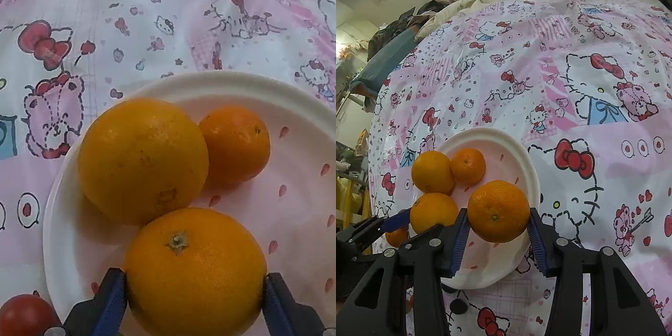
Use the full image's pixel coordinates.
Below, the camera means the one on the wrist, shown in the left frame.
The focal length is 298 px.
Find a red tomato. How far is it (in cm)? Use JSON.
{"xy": [25, 317], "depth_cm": 11.2}
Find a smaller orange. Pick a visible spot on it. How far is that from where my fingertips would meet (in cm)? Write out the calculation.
Where the fingertips would meet: pixel (192, 279), depth ≈ 13.1 cm
Smaller orange: pixel (235, 151), depth ≈ 14.8 cm
Ahead = object depth - fingertip depth = 14.8 - 13.1 = 1.7 cm
Right of the fingertips ≈ 2.2 cm
Down from the fingertips ≈ -6.1 cm
Straight-line distance = √(ahead² + right² + down²) = √(1.7² + 2.2² + (-6.1)²) = 6.7 cm
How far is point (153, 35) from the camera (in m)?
0.192
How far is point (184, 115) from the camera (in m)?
0.132
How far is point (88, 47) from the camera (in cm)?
17.9
